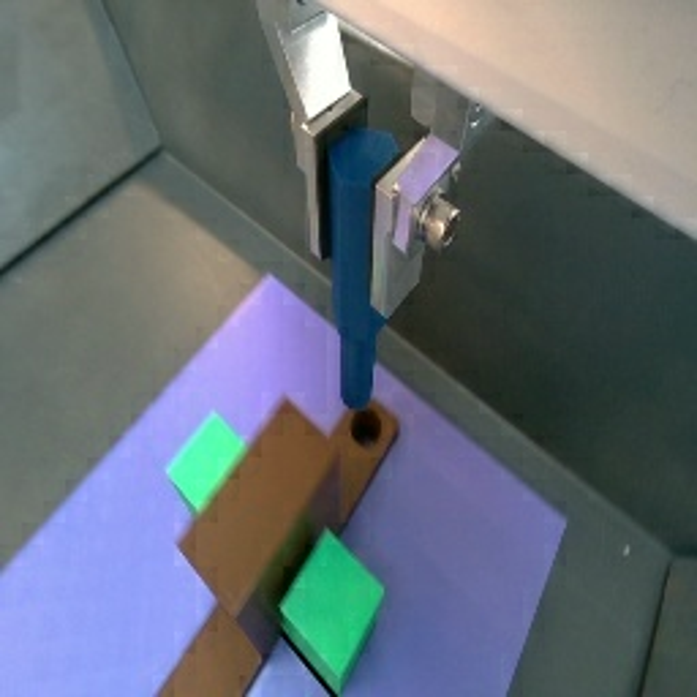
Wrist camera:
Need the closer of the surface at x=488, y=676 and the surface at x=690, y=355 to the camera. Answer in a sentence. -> The surface at x=488, y=676 is nearer.
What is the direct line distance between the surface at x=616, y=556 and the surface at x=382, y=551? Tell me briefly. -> Looks like 17.4 centimeters.
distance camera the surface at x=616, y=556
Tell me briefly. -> 28.4 centimeters.
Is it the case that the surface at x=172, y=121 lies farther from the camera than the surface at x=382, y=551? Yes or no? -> yes
